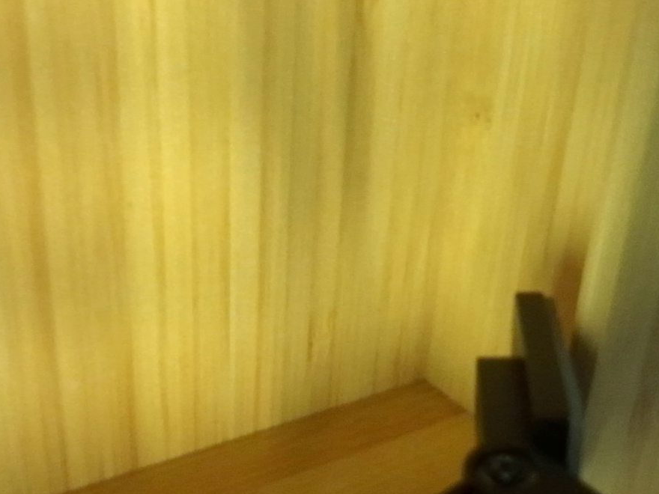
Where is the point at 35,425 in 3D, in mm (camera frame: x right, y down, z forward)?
(-56, 35, 163)

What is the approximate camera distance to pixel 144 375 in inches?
6.72

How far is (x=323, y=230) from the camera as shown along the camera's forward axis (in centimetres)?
18.1

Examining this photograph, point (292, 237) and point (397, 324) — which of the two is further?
point (397, 324)

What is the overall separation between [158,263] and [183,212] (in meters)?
0.011

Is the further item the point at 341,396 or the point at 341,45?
the point at 341,396

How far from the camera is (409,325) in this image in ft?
0.657

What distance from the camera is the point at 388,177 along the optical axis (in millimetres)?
185

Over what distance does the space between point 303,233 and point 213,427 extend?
48 mm

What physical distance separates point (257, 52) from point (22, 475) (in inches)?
3.71

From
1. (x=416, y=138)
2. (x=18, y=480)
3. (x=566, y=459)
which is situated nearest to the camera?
(x=566, y=459)

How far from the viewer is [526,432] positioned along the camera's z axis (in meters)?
0.112

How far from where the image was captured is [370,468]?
0.574 ft

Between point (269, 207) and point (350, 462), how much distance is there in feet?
0.192

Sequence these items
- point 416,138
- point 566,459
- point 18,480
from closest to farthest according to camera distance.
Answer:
point 566,459, point 18,480, point 416,138

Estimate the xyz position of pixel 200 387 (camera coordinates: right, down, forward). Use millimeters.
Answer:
(-27, 31, 178)

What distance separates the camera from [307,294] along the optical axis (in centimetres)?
18.4

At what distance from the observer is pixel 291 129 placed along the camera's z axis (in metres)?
0.170

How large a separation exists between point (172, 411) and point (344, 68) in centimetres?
8.1

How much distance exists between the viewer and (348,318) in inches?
7.53

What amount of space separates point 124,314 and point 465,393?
0.267ft

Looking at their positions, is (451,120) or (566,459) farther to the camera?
(451,120)

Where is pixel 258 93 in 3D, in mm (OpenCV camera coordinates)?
(-13, -30, 164)
